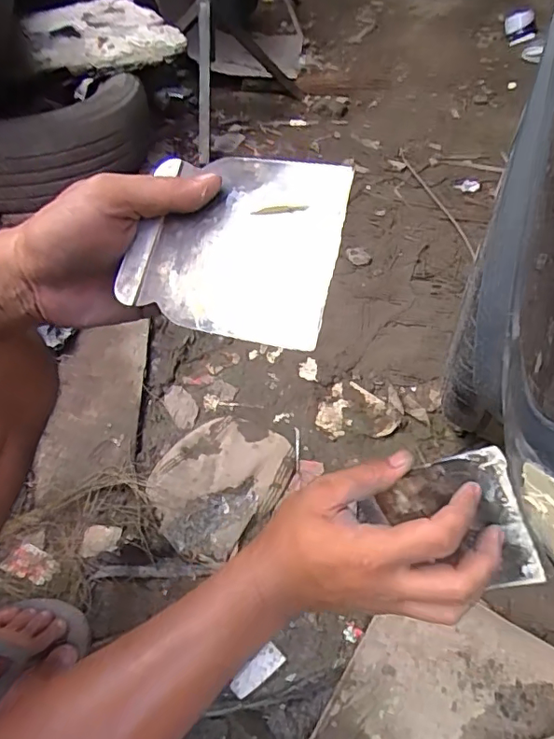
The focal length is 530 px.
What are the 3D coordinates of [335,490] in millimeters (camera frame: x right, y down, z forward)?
(39, 81, 354)

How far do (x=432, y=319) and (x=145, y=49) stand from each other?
108.4 centimetres

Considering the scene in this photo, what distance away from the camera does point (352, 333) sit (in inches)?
40.65

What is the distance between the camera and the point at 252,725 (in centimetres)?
59.3

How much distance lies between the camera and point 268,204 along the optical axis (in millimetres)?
307

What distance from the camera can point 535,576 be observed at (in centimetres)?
34.6

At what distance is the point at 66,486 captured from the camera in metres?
0.79

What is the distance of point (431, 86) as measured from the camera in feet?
6.75

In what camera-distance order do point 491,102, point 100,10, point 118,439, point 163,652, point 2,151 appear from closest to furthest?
1. point 163,652
2. point 118,439
3. point 2,151
4. point 100,10
5. point 491,102

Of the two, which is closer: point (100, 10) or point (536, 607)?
point (536, 607)

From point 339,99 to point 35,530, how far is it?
167.0cm

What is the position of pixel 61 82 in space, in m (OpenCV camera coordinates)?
(-0.580, -0.770, 1.415)

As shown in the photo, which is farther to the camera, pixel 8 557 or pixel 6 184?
pixel 6 184

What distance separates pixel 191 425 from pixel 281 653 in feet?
1.23

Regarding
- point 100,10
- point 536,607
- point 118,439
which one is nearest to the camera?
point 536,607

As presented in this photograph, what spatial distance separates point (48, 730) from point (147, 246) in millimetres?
292

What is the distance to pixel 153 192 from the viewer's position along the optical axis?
0.964ft

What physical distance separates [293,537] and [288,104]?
5.950 ft

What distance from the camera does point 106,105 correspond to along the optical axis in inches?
53.68

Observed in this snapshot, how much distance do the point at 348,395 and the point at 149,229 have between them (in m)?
0.66

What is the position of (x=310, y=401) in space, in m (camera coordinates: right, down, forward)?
(0.057, 0.055, 0.907)

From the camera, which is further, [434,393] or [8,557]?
[434,393]

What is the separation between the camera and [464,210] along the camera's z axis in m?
1.34
